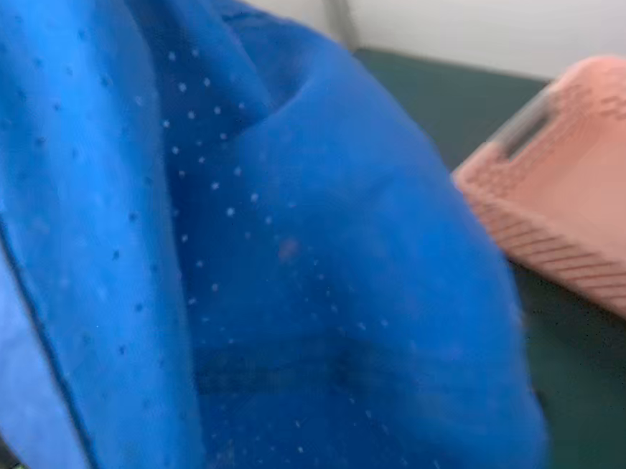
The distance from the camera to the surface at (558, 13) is 67.8 cm.
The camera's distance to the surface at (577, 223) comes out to 55.5 cm.
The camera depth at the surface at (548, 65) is 73.3 cm.
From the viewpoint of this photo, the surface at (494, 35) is 75.3 cm away.
